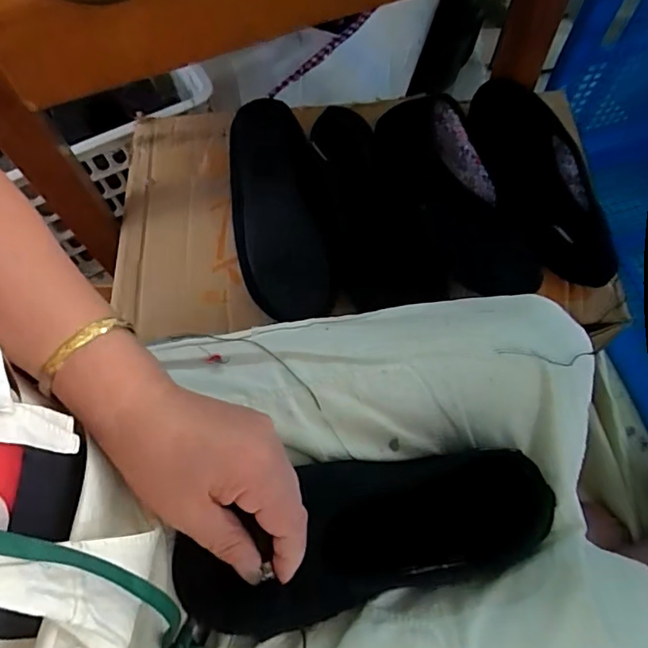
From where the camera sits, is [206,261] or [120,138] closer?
[206,261]

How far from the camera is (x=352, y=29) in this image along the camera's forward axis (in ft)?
3.09

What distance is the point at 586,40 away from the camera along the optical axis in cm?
70.2

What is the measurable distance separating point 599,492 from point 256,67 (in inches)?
37.30

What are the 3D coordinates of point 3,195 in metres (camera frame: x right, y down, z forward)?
(-0.177, -0.071, 0.299)

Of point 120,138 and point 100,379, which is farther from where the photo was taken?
point 120,138

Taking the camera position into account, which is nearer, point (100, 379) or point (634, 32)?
point (100, 379)

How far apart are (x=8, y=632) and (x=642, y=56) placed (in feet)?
3.12

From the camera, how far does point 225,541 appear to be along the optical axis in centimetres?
29.3

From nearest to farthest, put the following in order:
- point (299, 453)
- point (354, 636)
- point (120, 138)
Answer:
point (354, 636), point (299, 453), point (120, 138)

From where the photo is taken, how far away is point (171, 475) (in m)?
0.27

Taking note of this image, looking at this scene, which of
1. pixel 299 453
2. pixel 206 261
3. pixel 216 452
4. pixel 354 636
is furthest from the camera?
pixel 206 261

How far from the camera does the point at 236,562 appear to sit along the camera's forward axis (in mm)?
298

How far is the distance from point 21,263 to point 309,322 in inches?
8.42

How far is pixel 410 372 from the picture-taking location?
0.39 m

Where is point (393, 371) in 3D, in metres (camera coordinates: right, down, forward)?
(0.050, 0.034, 0.390)

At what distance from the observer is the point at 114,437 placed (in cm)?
28.0

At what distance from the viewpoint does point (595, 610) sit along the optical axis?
329 millimetres

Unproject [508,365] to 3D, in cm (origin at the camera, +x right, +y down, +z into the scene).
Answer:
(13.2, 3.0, 38.7)

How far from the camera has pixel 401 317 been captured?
438 mm

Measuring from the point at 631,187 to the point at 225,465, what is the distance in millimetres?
921

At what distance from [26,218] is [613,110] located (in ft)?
2.92

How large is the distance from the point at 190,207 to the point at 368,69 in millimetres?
522
